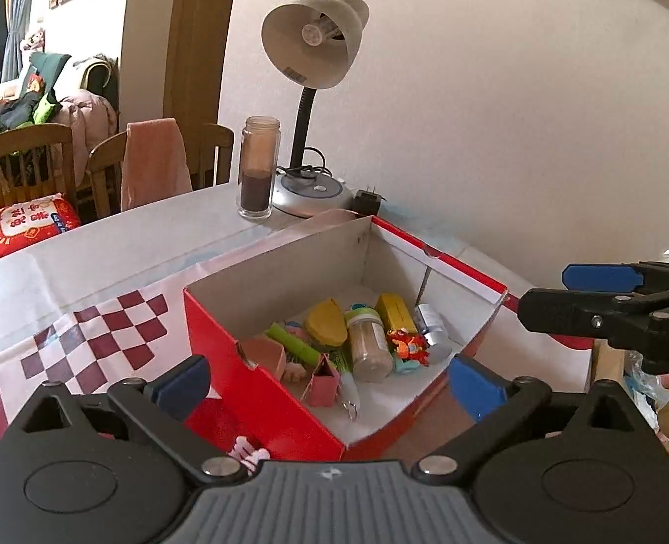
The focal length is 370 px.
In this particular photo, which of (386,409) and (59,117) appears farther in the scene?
(59,117)

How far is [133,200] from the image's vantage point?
913 mm

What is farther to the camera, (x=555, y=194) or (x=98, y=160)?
(x=98, y=160)

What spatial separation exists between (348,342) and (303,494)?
1.174 ft

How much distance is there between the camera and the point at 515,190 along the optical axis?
675mm

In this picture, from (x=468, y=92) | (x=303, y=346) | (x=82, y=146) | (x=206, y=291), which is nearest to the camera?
(x=206, y=291)

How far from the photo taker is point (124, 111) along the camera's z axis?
5.547ft

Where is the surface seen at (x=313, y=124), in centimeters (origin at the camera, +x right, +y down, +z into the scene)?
(-5.3, -38.7, 92.2)

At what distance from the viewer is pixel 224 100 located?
110.6 cm

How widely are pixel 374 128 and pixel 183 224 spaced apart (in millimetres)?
491

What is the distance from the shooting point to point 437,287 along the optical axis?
45.4cm

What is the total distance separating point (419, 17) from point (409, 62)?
10.8 centimetres

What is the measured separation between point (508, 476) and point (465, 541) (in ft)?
0.057

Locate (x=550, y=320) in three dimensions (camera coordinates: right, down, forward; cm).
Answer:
(9.8, 2.2, 14.7)

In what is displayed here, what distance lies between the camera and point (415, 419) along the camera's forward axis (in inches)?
14.26

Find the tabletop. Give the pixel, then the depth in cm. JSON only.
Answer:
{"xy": [102, 251], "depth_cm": 49.1}

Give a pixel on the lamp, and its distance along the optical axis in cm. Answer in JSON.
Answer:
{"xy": [312, 53], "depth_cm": 46.7}

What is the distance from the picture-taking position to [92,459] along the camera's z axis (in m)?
0.053

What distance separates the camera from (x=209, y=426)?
1.048 ft
